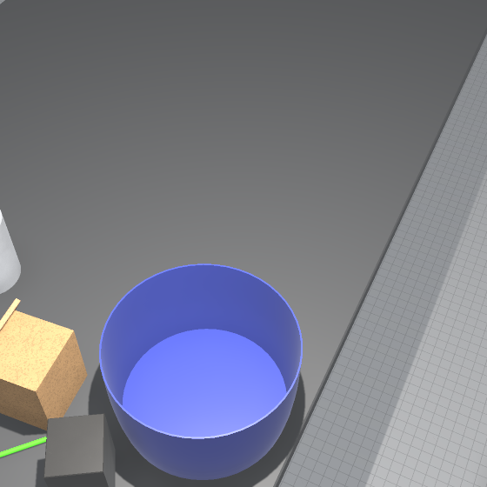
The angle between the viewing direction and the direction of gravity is 40 deg.
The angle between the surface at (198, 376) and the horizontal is 0 deg.
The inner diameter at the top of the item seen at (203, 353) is 8.0 in.
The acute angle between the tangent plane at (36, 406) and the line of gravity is 0 deg.
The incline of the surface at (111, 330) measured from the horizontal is 89 deg.
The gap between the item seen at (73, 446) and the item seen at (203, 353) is 0.4 in.
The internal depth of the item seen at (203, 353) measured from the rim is 4.6 in.
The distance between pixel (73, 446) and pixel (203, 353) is 8.4 in.
